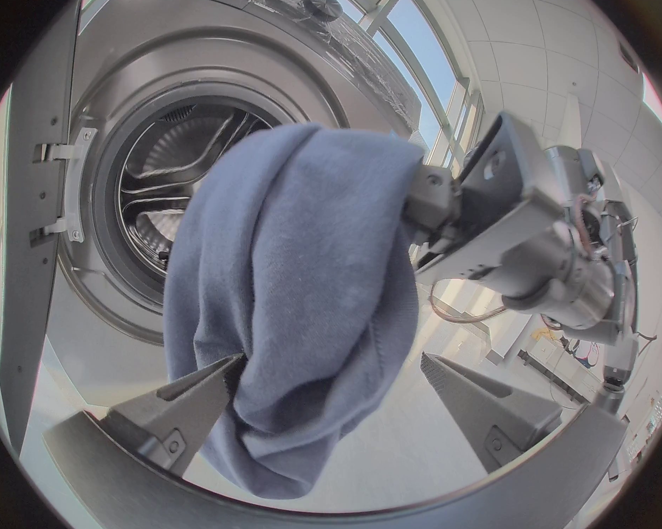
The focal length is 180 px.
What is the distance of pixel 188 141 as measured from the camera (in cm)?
31.0

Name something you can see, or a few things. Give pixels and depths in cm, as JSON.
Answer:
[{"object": "cloth", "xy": [296, 291], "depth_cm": 6.1}]

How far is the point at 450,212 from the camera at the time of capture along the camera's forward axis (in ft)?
0.229

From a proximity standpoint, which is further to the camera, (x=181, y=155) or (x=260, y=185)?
(x=181, y=155)

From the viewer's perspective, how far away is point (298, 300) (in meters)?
0.062

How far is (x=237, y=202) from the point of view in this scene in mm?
67

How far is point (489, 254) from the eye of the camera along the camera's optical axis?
5.9 centimetres

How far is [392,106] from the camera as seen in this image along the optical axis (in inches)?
10.14

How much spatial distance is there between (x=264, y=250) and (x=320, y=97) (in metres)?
0.267

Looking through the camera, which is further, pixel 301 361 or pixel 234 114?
pixel 234 114

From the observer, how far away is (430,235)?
8.8 cm

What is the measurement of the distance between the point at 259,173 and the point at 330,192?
1.14 inches

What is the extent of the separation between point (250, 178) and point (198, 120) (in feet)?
1.585

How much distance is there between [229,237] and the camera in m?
0.067

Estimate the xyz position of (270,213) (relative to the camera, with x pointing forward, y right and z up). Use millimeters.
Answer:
(63, -22, 19)

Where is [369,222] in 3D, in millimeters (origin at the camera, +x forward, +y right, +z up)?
(61, 13, 14)

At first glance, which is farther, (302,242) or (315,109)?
(315,109)

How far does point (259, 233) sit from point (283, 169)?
1.07 inches
